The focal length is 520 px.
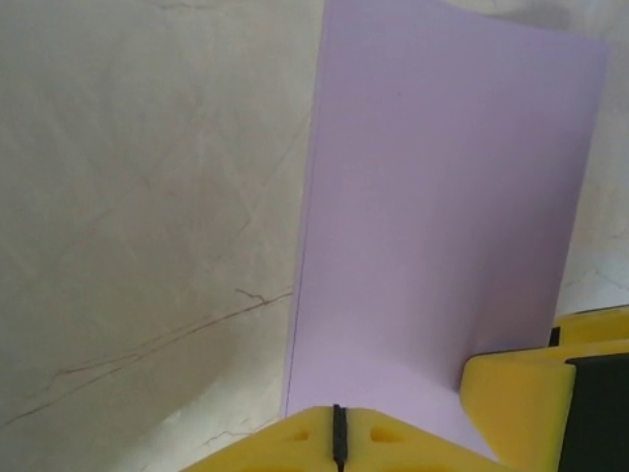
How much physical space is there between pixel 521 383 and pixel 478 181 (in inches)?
2.12

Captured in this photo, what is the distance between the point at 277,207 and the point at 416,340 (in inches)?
2.48

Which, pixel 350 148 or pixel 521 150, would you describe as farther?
pixel 521 150

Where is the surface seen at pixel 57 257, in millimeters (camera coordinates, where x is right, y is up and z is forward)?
(-37, -3, 75)

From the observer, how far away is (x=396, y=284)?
12.8 centimetres

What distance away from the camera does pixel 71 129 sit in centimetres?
7.3

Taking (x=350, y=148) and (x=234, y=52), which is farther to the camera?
(x=350, y=148)

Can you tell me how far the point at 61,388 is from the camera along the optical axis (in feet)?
0.26

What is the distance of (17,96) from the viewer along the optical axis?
0.07 meters

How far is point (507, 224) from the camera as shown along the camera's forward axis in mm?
155

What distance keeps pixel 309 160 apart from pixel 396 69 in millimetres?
29

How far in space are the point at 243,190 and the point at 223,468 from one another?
0.150 ft

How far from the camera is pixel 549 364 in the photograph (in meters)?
0.12

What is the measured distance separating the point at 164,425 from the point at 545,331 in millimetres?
132

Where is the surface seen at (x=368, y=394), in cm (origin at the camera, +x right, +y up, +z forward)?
(1.4, -4.1, 13.2)

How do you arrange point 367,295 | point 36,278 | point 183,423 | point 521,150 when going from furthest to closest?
point 521,150 > point 367,295 > point 183,423 > point 36,278

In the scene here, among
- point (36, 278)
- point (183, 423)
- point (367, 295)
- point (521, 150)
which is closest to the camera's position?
point (36, 278)

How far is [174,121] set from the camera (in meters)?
0.08

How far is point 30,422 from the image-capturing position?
0.08 m

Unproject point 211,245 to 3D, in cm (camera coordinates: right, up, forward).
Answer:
(-1.8, -0.2, 9.1)

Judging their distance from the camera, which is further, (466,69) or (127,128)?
(466,69)

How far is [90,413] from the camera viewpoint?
8.4 cm

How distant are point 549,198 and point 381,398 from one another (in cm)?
8.6
